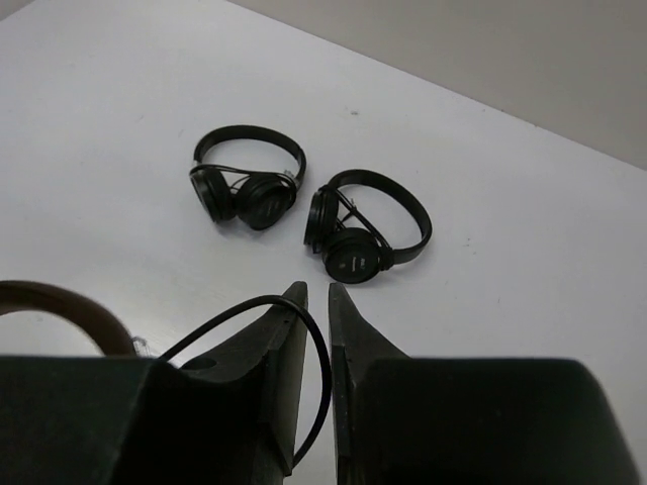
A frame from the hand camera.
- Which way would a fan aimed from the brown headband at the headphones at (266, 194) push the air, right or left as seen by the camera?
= right
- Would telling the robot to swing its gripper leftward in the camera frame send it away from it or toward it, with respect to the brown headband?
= toward it
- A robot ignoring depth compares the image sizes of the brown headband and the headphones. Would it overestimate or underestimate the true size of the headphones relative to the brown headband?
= underestimate
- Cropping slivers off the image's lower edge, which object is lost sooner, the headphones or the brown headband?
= the brown headband
